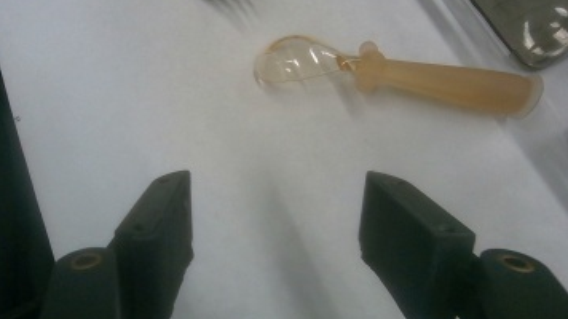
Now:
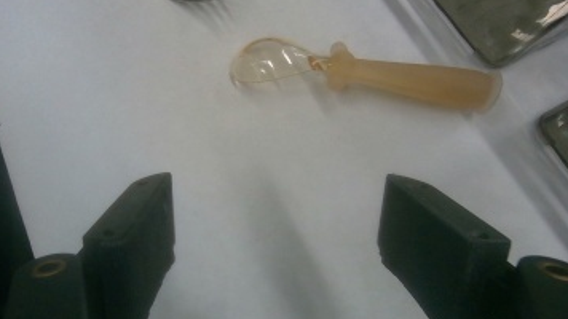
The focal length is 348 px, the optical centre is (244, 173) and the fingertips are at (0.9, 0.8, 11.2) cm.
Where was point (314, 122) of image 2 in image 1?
[340, 124]
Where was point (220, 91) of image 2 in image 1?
[244, 90]
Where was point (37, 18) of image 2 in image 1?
[57, 10]
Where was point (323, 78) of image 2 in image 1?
[351, 79]
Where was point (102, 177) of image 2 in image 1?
[121, 175]
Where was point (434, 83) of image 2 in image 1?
[467, 86]
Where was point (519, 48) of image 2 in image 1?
[560, 50]
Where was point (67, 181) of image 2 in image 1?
[86, 178]
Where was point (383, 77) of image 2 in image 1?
[414, 79]
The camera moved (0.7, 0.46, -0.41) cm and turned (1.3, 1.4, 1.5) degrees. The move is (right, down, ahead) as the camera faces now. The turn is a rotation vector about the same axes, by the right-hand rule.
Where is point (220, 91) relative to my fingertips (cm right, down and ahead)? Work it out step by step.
Same point in image 1: (244, 90)
Lens distortion: small
Corrected for the turn = (244, 90) rotated by (-1.3, -1.4, -1.5) degrees = (233, 98)
Shift in x = 233 − 220 = 13 px
Pixels from centre = 233 − 244 = -11 px
Depth = (focal length × move right − pixels from centre × move ahead) / shift = (348 × 0.7 − (-11) × (-0.41)) / 13 = (243.6 − 4.51) / 13 = 239.09 / 13 = 18.4 cm
Right of the camera = (x − centre x) × depth / focal length = (220 − 244) × 18.4 / 348 = -1.3 cm
Down from the camera = (y − centre y) × depth / focal length = (91 − 173) × 18.4 / 348 = -4.3 cm
Offset = (right, down, depth) − fingertips = (-1.3, -4.3, 18.4) − (0.9, 0.8, 11.2) = (-2.2, -5.1, 7.2) cm
Would the fingertips close on that exact spot? no
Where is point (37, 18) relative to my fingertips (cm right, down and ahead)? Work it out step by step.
Same point in image 1: (57, 10)
Lens distortion: small
Corrected for the turn = (57, 10) rotated by (-1.3, -1.4, -1.5) degrees = (44, 22)
Shift in x = 44 − 37 = 7 px, too small to triangulate
Depth ≈ 19.2 cm
Right of the camera ≈ -11.6 cm
Down from the camera ≈ -8.7 cm
Offset = (right, down, depth) − fingertips = (-11.6, -8.7, 19.2) − (0.9, 0.8, 11.2) = (-12.5, -9.5, 8.0) cm
Would the fingertips close on that exact spot? no
